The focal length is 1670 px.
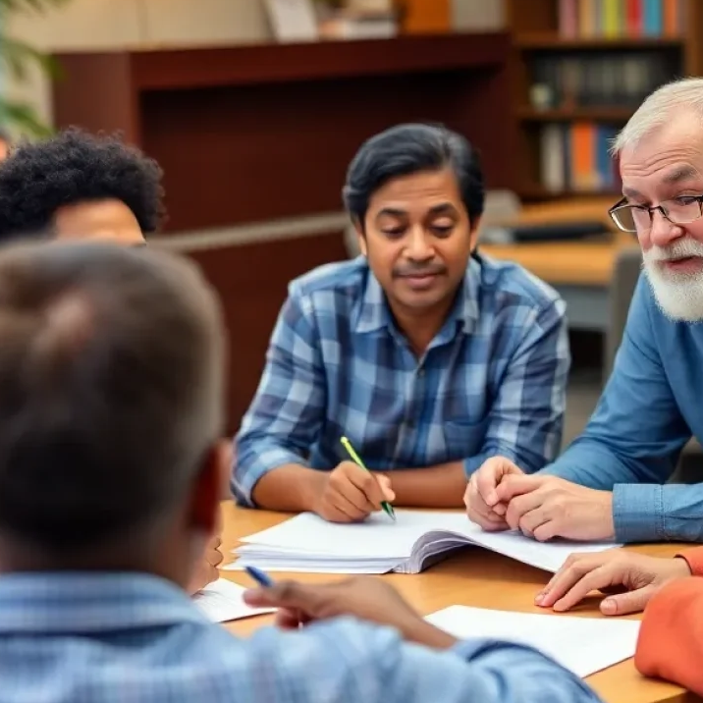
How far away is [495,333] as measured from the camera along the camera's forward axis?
2.78m

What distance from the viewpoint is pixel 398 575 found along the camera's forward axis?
6.85 feet

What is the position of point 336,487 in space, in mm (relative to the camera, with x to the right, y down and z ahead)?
(-21, 192, 2347)

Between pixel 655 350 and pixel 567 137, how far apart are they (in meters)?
5.06

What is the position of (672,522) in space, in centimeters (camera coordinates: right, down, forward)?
(41, 22, 215)

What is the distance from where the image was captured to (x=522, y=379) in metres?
2.74

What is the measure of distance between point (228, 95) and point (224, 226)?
51 cm

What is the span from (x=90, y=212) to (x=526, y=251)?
2384mm

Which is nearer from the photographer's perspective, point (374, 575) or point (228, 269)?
point (374, 575)

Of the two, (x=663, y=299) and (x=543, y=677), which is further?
(x=663, y=299)

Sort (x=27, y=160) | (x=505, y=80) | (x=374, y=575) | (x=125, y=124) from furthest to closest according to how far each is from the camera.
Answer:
(x=505, y=80), (x=125, y=124), (x=27, y=160), (x=374, y=575)

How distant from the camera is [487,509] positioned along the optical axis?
2.19 meters

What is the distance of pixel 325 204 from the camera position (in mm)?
7016

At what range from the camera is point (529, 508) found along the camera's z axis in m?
2.15

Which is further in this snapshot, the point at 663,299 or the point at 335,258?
the point at 335,258

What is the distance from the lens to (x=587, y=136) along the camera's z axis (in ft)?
24.0

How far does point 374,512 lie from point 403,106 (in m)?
5.04

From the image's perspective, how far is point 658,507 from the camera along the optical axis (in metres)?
2.15

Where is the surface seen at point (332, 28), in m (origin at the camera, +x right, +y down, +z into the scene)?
(-0.08, -1.32, 6.83)

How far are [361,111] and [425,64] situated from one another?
1.22 ft

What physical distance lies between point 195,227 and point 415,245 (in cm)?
382

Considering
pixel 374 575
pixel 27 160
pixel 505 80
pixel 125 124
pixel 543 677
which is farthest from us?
pixel 505 80

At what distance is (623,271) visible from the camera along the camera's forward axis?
3681 millimetres
